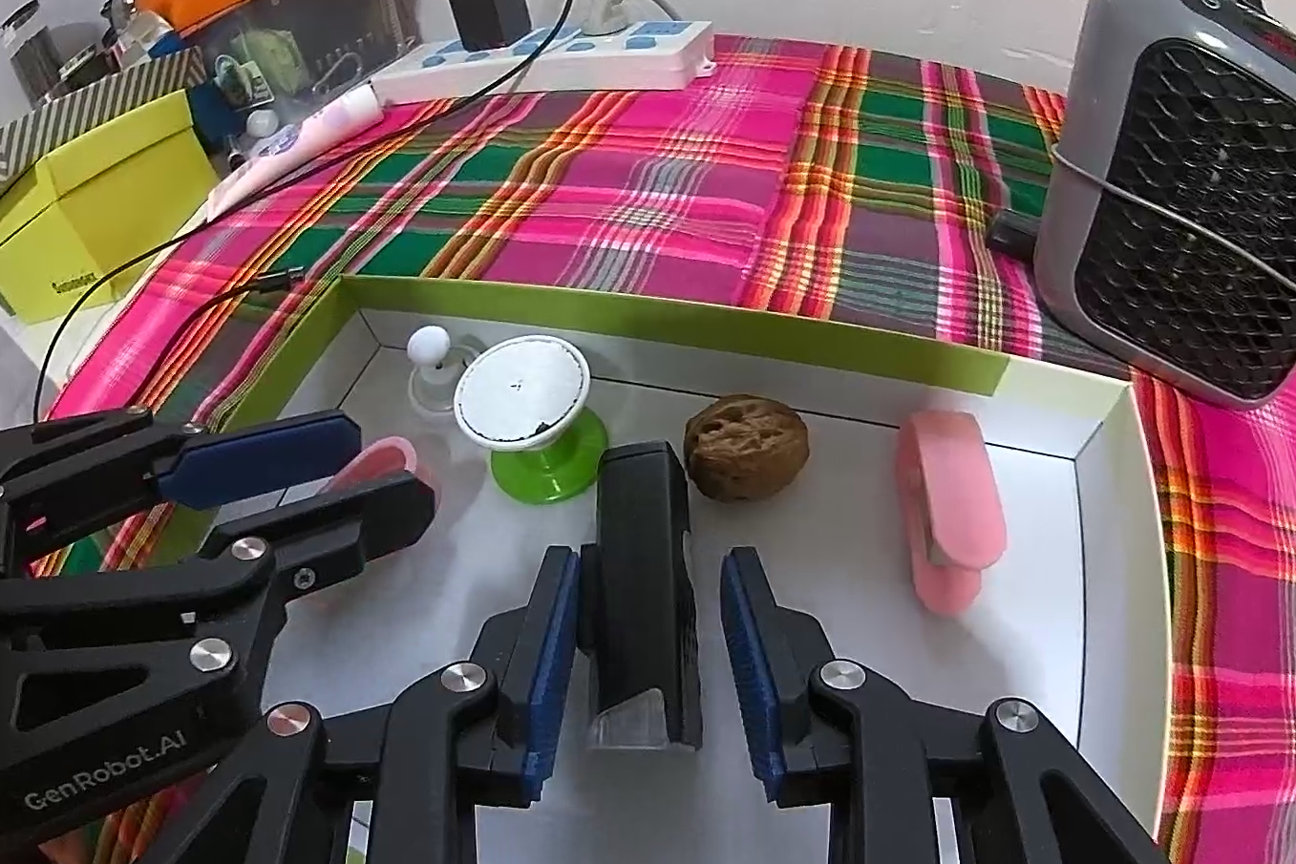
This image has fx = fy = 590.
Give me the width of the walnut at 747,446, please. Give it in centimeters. Approximately 2.9 centimeters
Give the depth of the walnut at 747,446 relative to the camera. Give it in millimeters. Approximately 129 millimeters
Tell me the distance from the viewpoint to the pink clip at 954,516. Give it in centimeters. Approximately 11.1 centimeters
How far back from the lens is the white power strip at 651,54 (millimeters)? Approximately 294 millimeters
